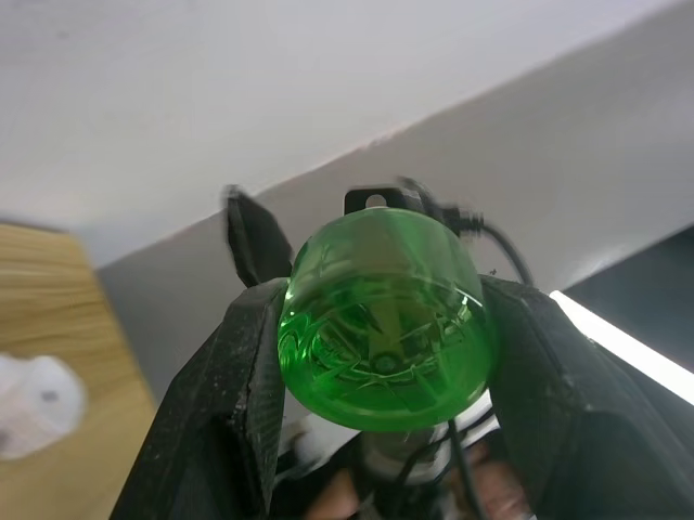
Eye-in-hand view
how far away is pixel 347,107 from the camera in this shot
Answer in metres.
0.556 metres
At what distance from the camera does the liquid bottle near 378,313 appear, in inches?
3.1 inches
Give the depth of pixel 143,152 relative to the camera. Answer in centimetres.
42.7 centimetres
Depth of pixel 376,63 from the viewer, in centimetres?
47.7 centimetres
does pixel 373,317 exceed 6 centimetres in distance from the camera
Yep
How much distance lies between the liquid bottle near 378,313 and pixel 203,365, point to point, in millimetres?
32 millimetres
